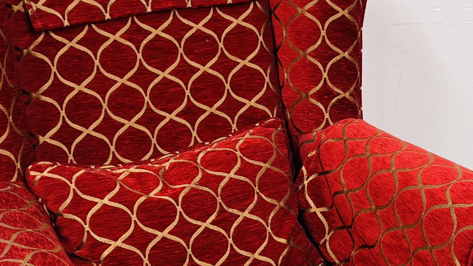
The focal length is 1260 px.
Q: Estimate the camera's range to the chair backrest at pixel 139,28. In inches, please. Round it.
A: 84 in
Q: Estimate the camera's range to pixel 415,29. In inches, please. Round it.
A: 105 in
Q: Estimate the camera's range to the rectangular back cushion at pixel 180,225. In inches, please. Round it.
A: 81 in
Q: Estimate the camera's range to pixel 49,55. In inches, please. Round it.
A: 82 in
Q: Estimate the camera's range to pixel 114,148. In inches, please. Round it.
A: 84 in
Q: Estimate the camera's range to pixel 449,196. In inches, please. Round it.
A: 74 in
